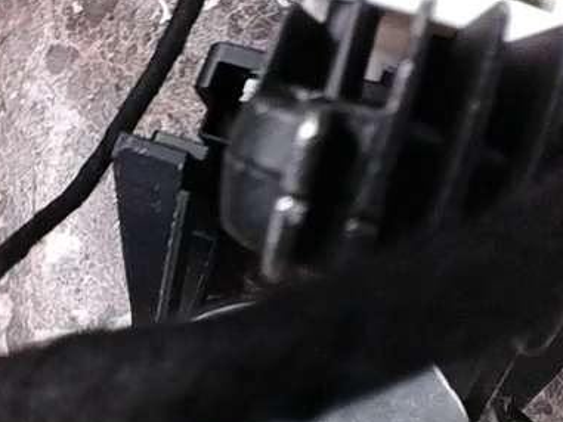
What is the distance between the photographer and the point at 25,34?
0.678 feet

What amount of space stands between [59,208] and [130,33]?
82 millimetres

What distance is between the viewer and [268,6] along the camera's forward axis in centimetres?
20.6

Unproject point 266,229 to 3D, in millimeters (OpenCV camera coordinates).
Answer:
(-1, 1, 41)

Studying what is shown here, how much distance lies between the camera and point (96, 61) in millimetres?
200

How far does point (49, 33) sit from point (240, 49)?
138 millimetres

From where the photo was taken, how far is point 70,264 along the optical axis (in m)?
0.174

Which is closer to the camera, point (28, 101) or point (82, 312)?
point (82, 312)

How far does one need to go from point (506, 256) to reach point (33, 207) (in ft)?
0.605

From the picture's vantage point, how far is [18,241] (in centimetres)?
17.7

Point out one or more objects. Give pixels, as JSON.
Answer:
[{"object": "black cable", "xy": [262, 344]}]

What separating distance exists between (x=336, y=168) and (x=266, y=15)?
0.183 meters

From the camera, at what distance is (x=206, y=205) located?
5.09 inches

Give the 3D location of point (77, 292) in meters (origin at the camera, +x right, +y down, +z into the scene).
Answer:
(-0.073, 0.030, 0.171)

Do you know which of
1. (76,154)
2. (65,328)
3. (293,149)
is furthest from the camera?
(76,154)

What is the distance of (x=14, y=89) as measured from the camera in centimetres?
19.8

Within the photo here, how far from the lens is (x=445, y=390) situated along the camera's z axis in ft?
0.313

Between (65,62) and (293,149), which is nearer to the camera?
(293,149)
